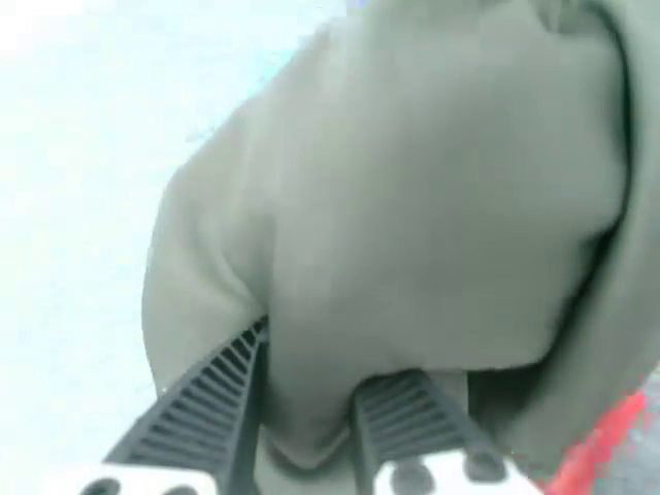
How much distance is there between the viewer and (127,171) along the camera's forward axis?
12.56 inches

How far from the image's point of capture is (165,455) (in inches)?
3.17

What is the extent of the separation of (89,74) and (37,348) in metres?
0.195

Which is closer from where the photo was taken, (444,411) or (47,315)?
(444,411)

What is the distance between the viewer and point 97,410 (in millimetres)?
312

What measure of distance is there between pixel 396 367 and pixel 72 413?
0.298 meters

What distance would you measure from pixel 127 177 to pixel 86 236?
5.0 centimetres

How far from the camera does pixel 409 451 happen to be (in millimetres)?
82

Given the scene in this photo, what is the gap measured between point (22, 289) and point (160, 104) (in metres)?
0.164

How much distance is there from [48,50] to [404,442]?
0.378 m

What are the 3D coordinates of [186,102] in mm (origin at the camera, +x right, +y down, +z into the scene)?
(-96, -98, 313)

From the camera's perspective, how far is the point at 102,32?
329mm

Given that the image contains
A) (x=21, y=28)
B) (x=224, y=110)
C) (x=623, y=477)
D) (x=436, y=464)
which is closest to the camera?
(x=436, y=464)

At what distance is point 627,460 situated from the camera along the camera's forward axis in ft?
0.814

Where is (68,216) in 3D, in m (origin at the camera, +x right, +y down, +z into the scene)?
(-0.182, -0.023, 0.327)

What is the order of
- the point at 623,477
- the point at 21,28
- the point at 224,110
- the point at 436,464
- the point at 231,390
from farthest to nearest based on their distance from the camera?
the point at 21,28, the point at 224,110, the point at 623,477, the point at 231,390, the point at 436,464

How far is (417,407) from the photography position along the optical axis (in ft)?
0.303

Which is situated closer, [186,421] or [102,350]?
[186,421]

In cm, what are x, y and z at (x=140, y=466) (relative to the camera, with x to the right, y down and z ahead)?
(-3.0, 3.5, 7.5)

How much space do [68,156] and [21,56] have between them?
0.089 meters

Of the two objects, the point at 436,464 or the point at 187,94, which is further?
the point at 187,94

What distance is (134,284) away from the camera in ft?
1.028

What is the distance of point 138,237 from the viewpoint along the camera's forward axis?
31.5 centimetres
